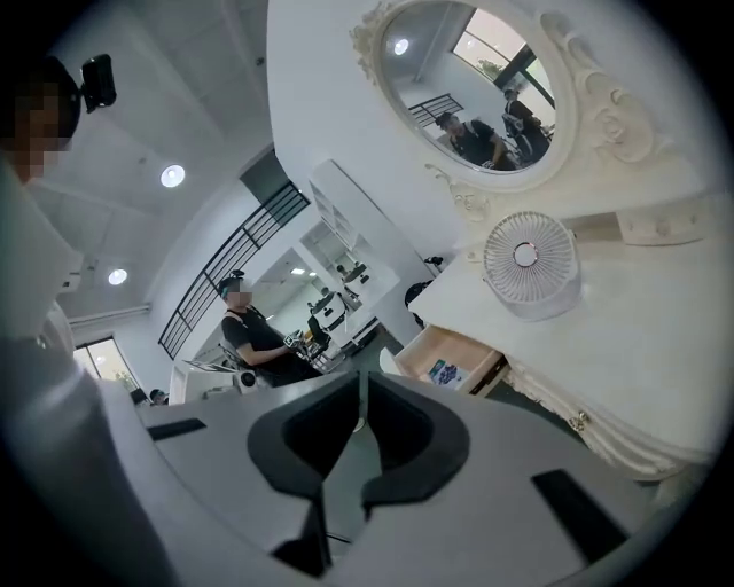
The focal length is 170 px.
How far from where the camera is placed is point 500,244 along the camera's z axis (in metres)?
0.239

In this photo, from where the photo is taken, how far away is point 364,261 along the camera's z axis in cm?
222.8

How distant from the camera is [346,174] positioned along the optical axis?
1274 mm

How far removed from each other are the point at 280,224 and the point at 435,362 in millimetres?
4337

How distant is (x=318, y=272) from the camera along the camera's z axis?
3.809 m

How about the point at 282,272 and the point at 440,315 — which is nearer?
the point at 440,315

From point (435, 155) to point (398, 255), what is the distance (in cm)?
87.1

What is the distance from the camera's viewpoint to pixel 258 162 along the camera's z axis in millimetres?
3580

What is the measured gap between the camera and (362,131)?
67.6 cm

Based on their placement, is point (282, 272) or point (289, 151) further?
point (282, 272)

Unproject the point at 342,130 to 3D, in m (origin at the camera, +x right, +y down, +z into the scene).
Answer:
(-0.130, -0.918, 0.788)

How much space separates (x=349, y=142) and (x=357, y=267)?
2.295 m

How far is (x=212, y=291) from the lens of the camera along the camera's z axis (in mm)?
3688

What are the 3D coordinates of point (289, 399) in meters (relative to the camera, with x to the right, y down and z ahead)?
(-0.035, 0.052, 0.070)

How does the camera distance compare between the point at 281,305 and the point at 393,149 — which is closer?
the point at 393,149

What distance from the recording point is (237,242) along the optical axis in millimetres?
3666

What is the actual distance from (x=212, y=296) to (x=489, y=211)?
5.489 m
